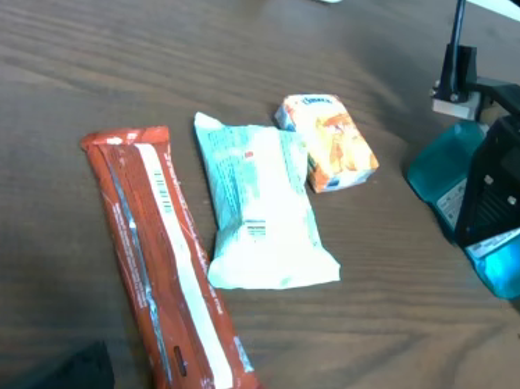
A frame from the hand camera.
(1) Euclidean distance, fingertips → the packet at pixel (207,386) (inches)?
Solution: 5.3
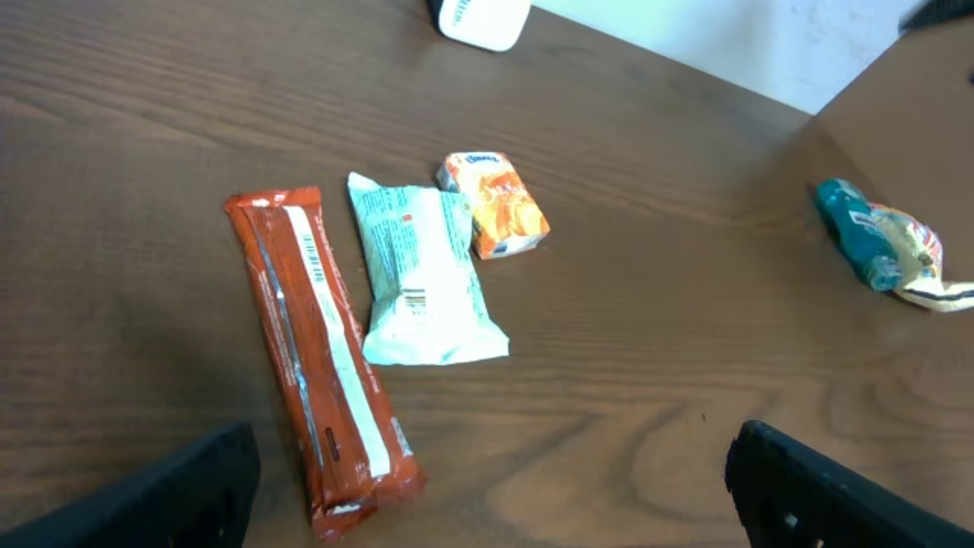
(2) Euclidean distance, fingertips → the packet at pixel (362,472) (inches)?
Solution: 5.3
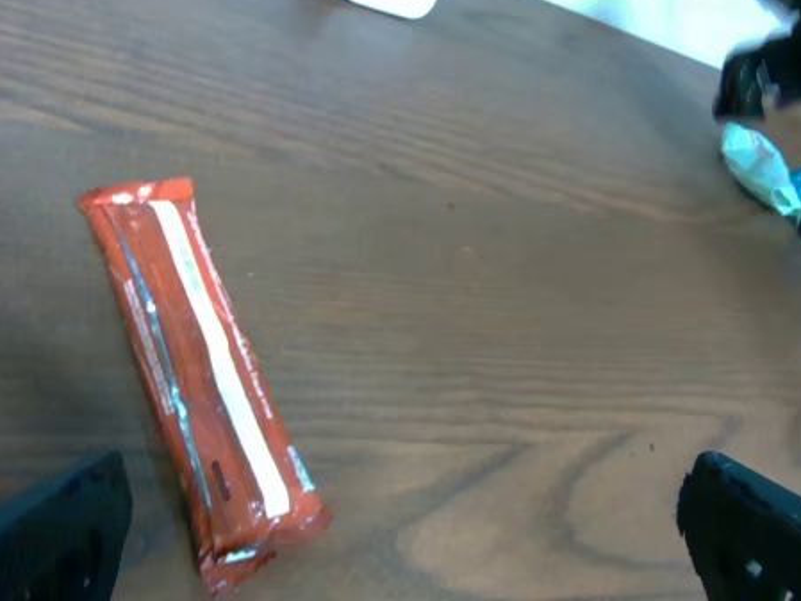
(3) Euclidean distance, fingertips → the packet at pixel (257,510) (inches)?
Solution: 5.3
